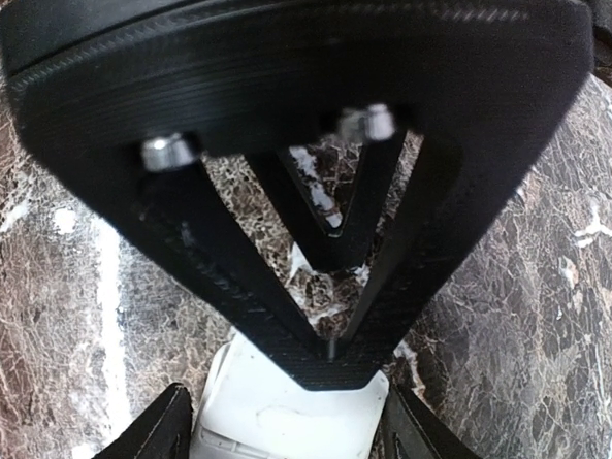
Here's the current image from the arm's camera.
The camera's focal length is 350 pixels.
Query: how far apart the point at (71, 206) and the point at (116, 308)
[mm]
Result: 46 millimeters.
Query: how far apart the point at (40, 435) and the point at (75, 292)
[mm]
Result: 59 millimeters.
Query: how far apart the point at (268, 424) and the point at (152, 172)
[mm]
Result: 80 millimeters.
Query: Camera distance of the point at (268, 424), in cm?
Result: 8.9 centimeters.
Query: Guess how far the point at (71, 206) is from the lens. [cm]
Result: 11.9 centimeters.
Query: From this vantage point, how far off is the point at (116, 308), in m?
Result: 0.111 meters.
